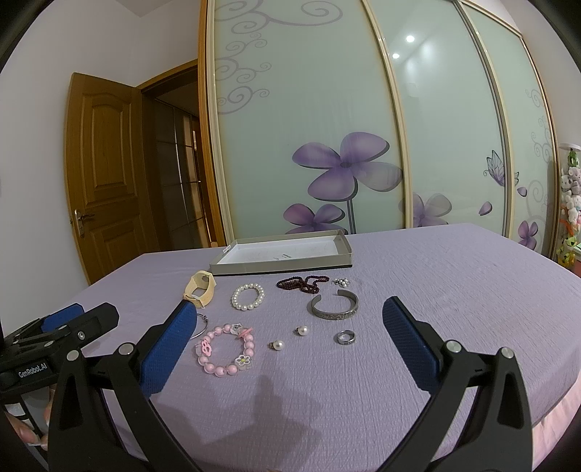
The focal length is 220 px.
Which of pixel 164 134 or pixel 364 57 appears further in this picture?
pixel 164 134

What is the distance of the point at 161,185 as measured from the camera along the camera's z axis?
1.920 m

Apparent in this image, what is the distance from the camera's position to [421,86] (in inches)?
30.05

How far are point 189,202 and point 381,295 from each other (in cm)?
277.0

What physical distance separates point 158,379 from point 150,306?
0.358 metres

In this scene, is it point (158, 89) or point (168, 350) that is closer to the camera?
point (168, 350)

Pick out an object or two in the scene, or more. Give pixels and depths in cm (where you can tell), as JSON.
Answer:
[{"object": "engraved grey metal cuff", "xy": [334, 309], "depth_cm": 29.8}, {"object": "small silver ring", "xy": [345, 338]}]

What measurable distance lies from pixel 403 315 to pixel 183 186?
2.836m

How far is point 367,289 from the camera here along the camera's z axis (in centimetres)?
33.6

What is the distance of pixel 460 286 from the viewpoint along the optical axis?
0.278m

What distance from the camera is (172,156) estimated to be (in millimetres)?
2207

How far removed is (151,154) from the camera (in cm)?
172.5

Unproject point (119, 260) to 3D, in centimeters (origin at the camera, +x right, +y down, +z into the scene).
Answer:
(-122.5, 18.2, 125.6)

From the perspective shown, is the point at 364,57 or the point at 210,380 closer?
the point at 210,380

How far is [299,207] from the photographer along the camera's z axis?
96.1 cm

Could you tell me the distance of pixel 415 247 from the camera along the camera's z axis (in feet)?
1.539

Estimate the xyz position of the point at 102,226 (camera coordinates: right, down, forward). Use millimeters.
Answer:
(-1263, -61, 1114)

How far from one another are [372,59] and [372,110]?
0.285 meters
